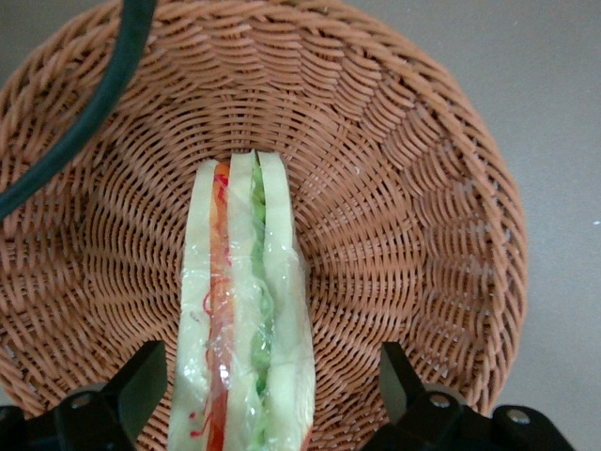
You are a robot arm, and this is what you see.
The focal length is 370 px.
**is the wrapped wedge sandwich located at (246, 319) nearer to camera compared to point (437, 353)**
yes

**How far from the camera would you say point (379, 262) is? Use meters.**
0.218

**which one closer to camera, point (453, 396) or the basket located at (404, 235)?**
point (453, 396)

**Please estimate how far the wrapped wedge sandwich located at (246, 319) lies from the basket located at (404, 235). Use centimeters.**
10.8

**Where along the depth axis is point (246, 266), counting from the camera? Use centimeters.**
16.2

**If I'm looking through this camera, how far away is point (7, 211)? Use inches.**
6.3

